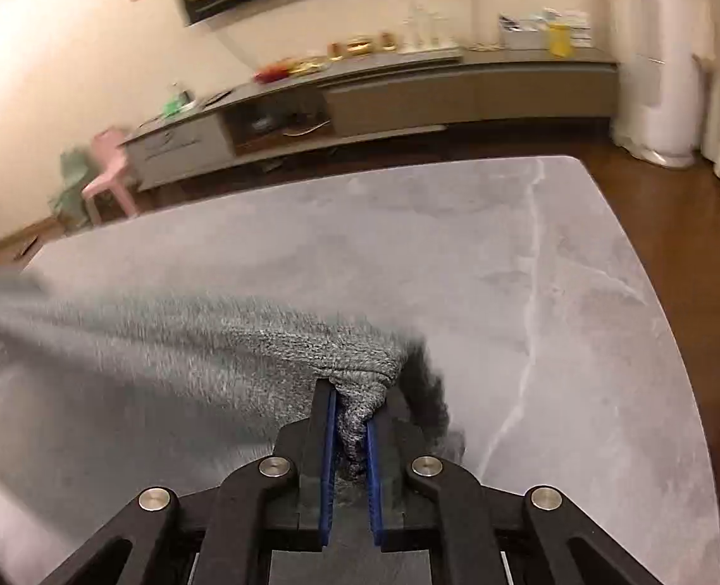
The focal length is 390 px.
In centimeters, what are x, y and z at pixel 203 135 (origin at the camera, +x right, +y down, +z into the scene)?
(-77.5, -78.3, 171.7)

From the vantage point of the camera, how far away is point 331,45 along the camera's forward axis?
160.5 cm

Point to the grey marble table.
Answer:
(569, 316)

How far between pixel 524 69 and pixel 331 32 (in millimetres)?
944

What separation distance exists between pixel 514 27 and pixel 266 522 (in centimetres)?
196.2

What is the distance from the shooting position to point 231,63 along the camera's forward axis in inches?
69.17

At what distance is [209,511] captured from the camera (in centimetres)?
6.9

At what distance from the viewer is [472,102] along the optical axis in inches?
56.55

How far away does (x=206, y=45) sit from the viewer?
1684 mm

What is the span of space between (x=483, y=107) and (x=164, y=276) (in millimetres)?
1423

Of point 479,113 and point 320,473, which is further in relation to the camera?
point 479,113

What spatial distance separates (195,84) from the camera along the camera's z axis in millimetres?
1855

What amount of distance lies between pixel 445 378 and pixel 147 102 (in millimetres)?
2466

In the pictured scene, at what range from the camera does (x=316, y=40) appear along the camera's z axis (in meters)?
1.640

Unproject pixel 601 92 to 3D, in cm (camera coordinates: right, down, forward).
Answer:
(103.6, -84.5, 125.9)

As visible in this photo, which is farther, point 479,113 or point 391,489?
point 479,113

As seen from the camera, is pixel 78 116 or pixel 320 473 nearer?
pixel 320 473

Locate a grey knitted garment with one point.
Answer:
(171, 348)

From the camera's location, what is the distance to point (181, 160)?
183.5 centimetres
